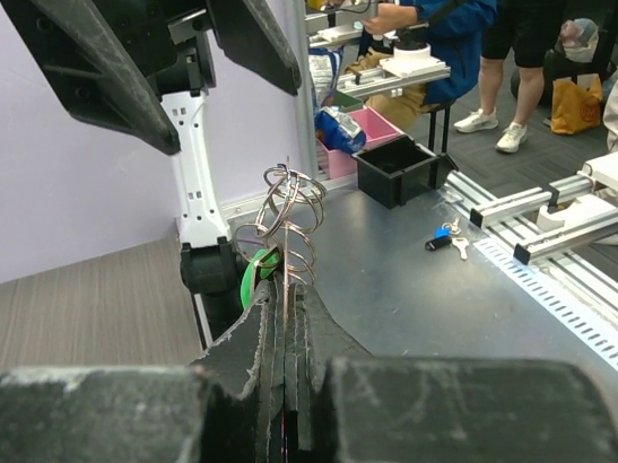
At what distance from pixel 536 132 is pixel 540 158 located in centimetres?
35.0

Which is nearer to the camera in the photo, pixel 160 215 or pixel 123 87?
pixel 123 87

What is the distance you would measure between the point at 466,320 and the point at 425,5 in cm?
114.2

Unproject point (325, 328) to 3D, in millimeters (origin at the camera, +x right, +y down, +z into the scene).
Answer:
(4, 22, 99)

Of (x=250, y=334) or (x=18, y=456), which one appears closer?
(x=18, y=456)

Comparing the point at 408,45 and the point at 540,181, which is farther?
the point at 540,181

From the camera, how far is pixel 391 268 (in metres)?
0.73

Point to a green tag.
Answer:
(246, 287)

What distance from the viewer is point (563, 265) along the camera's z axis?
70.1 cm

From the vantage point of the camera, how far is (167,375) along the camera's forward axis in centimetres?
3.4

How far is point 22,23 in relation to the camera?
0.17 meters

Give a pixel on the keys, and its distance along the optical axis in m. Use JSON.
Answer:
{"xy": [449, 237], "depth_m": 0.765}

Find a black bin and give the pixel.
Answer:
(398,171)

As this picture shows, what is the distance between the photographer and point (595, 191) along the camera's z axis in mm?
834

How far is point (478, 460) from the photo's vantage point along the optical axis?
0.03 metres

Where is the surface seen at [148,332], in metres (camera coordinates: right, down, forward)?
(-0.243, 0.153, 0.662)

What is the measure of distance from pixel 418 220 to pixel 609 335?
34.4cm

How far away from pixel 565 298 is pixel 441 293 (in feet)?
0.57

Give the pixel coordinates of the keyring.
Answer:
(293, 215)

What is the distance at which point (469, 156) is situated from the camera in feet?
8.62

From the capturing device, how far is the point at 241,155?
875mm
